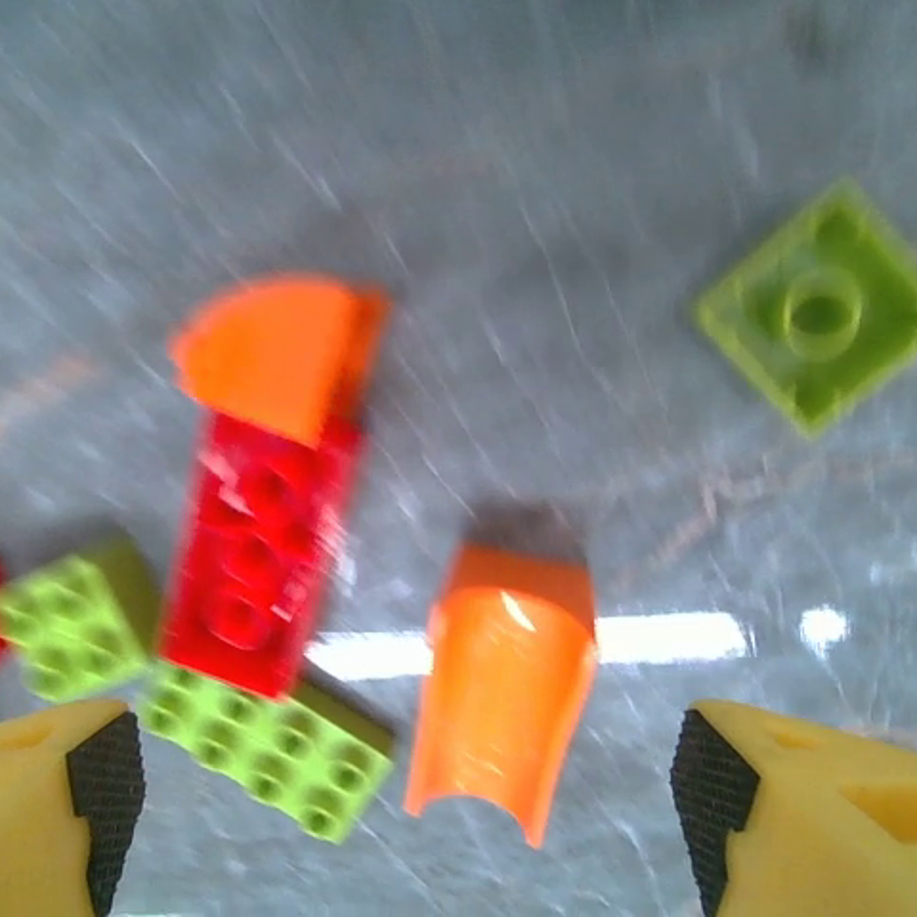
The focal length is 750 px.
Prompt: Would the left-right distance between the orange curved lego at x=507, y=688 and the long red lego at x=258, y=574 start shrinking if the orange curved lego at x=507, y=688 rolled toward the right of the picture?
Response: No

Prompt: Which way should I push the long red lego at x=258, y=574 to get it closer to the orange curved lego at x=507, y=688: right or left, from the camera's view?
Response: Right

